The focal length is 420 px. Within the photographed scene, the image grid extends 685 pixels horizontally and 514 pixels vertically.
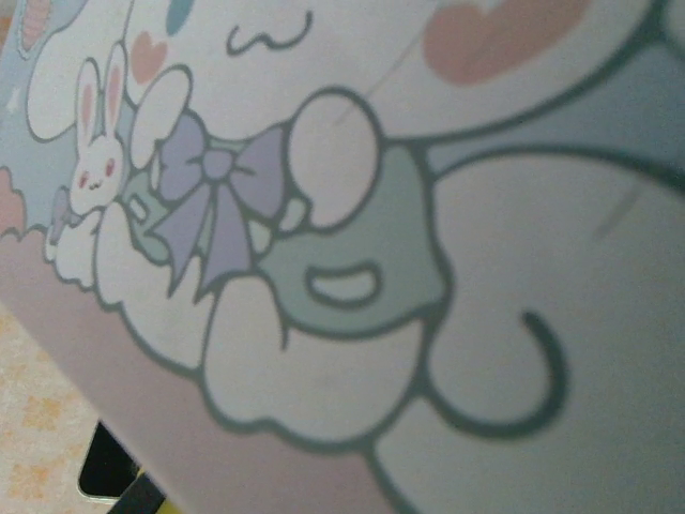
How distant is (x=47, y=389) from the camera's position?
0.60 meters

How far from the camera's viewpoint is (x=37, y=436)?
1.943 feet

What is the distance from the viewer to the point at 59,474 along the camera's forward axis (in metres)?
0.59

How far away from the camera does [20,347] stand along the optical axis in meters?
0.60

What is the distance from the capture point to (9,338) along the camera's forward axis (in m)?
0.59
